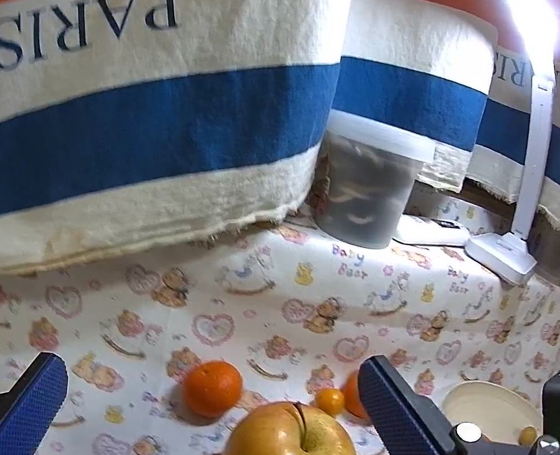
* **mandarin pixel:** (213,387)
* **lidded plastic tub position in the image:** (370,189)
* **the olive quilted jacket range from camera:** no olive quilted jacket visible
